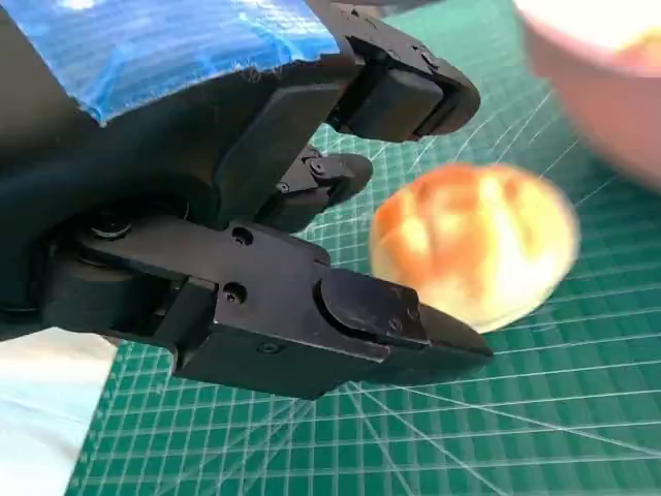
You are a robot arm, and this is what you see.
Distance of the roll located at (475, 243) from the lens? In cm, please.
14.4 cm
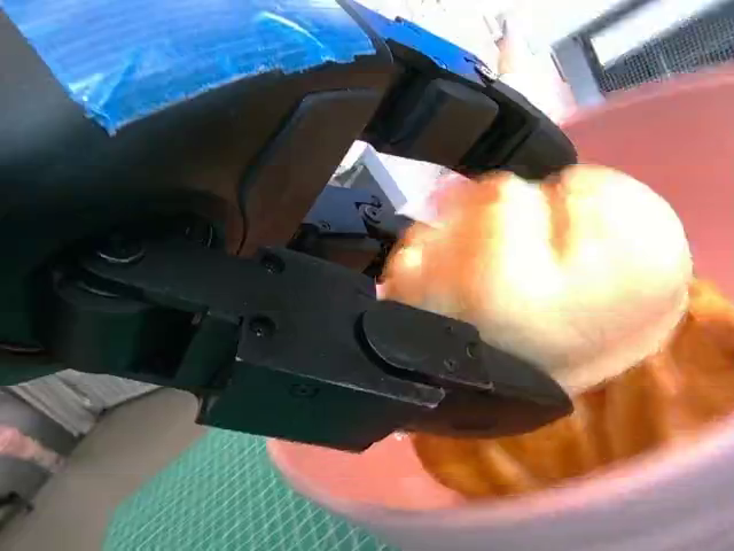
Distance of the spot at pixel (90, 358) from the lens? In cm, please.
6.2 cm
